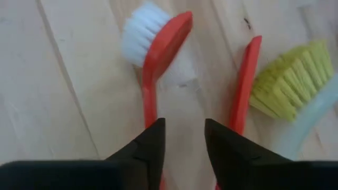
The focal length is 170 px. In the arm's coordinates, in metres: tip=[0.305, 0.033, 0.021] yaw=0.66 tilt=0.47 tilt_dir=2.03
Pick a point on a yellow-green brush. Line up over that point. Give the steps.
Yellow-green brush: pixel (288, 84)
Spot straight below the gripper: (178, 122)
Offset right in the picture ~ 0.073 m
Offset up in the picture ~ 0.028 m
Picture right, in the arm's axes = (cos(yaw), sin(yaw)) = (cos(0.66), sin(0.66)) = (0.790, 0.613)
Picture up, in the arm's axes = (-sin(yaw), cos(yaw)) = (-0.613, 0.790)
Move = offset right * picture right + offset up * picture up = 0.073 * (0.790, 0.613) + 0.028 * (-0.613, 0.790) = (0.041, 0.067) m
New position = tip + move = (0.305, 0.033) + (0.041, 0.067) = (0.346, 0.100) m
Length of the move = sqrt(0.041**2 + 0.067**2) = 0.079 m
Lined up to begin with (within 0.02 m)? 0.079 >= 0.02, so no
